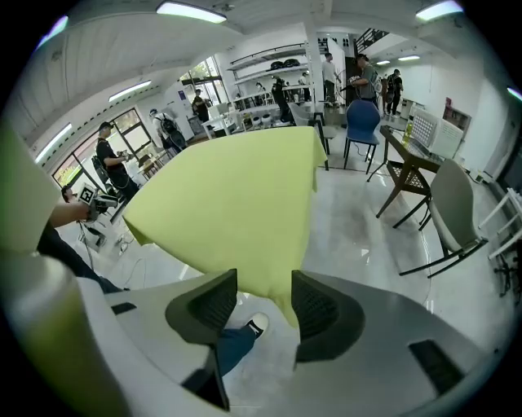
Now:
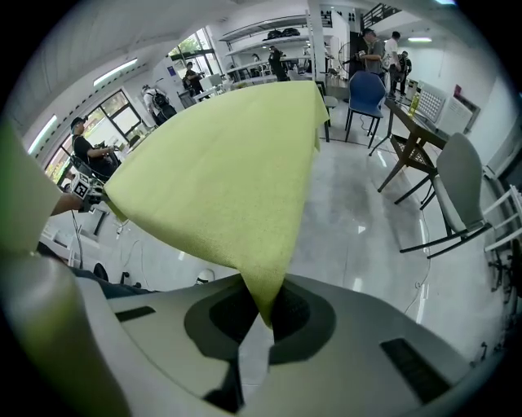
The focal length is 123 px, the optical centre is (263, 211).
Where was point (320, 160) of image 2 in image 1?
[320, 188]
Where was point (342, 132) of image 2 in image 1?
[340, 159]
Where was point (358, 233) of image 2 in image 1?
[358, 258]
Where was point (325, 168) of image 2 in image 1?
[325, 196]
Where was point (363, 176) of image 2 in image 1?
[361, 202]
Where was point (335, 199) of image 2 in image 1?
[335, 227]
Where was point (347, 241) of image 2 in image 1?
[347, 268]
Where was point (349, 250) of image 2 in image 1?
[349, 277]
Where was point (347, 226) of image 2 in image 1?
[347, 253]
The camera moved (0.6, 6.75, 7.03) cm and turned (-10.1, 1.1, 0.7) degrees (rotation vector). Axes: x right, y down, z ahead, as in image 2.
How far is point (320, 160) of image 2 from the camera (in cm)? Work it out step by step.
Match in image 1: (320, 188)
Lens distortion: too large to triangulate
Depth by eye ≈ 137.7 cm
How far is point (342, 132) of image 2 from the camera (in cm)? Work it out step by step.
Match in image 1: (340, 159)
Lens distortion: too large to triangulate
Depth by eye ≈ 158.3 cm
